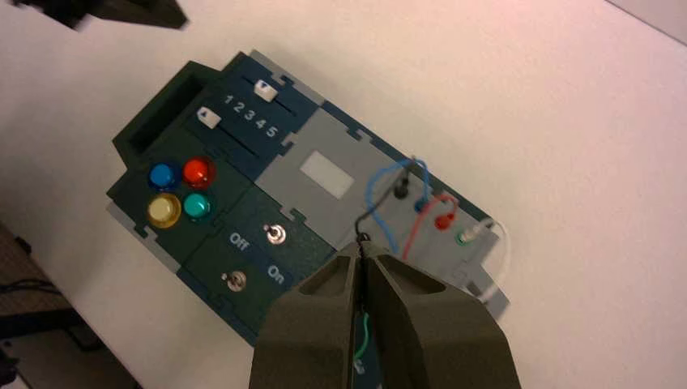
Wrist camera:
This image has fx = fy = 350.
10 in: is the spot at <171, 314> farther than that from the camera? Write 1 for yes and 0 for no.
1
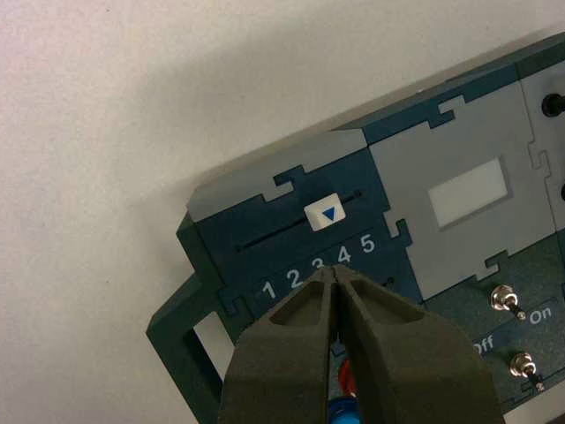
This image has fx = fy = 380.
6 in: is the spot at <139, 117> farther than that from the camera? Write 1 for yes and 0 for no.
1
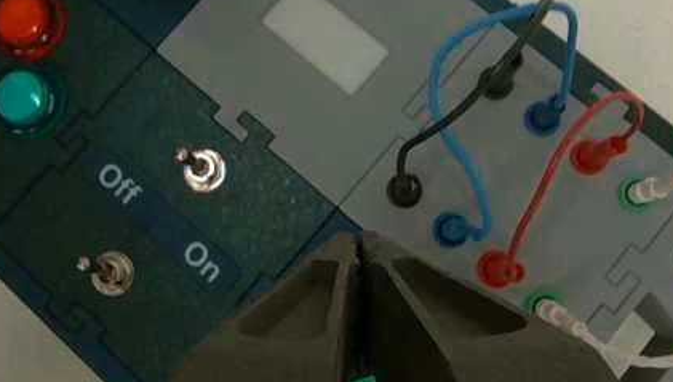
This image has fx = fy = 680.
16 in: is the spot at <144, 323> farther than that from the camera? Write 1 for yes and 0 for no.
0
